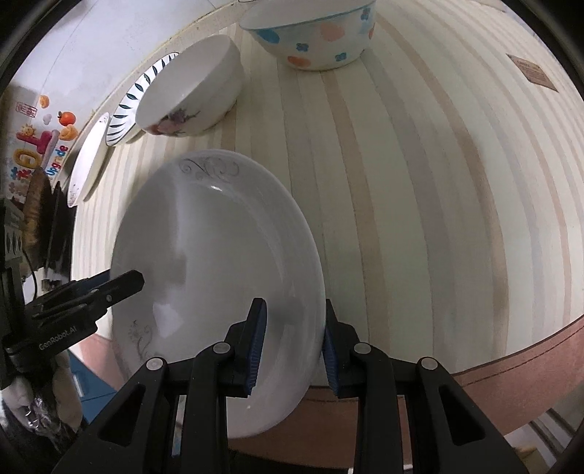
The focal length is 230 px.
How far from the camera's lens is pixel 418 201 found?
0.398 feet

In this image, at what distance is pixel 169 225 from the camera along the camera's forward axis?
0.511ft

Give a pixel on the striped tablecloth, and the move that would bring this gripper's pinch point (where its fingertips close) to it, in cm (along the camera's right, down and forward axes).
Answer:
(438, 218), offset (8.7, -5.4, -1.3)

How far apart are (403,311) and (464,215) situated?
0.237ft

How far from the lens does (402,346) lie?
4.54 inches

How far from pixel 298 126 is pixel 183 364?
16.5cm

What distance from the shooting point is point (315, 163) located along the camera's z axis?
14.5 centimetres

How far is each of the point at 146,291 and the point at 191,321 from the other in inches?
2.01

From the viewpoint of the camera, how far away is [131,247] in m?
0.151

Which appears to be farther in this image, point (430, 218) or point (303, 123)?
point (303, 123)

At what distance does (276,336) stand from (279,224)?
0.206 feet

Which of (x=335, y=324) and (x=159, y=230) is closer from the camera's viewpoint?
(x=335, y=324)

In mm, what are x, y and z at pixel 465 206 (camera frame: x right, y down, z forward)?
(109, -26, 110)

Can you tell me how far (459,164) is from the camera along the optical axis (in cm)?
11.3

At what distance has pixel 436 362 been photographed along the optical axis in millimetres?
60

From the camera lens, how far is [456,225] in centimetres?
11.2

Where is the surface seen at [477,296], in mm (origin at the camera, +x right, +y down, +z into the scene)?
(114, 30, 102)

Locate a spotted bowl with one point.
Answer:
(310, 32)

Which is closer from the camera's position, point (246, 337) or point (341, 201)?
point (246, 337)
